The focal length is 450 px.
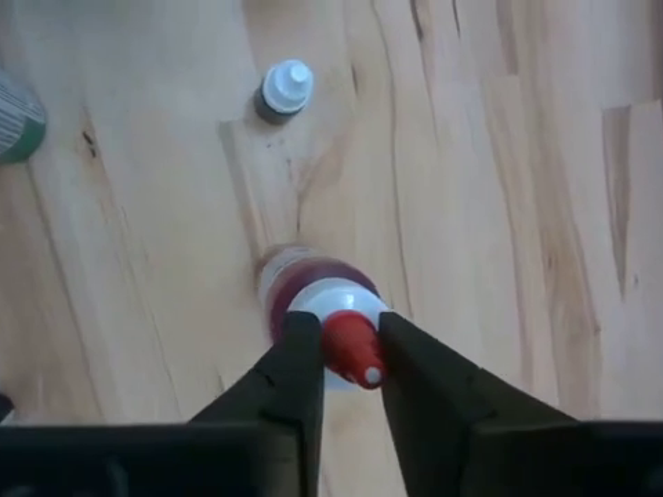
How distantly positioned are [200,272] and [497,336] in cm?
15.7

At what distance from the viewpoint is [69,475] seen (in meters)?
0.034

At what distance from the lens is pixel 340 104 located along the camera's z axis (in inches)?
8.05

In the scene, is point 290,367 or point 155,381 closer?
point 290,367

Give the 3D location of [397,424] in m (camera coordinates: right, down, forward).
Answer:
(0.013, 0.035, 0.089)

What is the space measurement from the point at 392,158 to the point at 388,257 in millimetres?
48

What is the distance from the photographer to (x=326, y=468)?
8.68 inches

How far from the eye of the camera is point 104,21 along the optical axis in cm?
17.4

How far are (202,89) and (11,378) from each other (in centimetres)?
14.5

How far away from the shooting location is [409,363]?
80 millimetres

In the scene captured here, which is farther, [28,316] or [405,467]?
[28,316]

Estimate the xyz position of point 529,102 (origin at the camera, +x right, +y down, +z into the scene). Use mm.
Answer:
(100, -74, 232)

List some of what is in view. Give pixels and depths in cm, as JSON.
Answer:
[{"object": "red-tipped bottle", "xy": [326, 298], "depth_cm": 10.9}]

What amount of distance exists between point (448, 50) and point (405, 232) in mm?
89

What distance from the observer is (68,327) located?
0.593ft

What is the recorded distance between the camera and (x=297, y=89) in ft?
0.511

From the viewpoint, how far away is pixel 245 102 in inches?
7.58

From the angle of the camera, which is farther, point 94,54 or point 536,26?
point 536,26
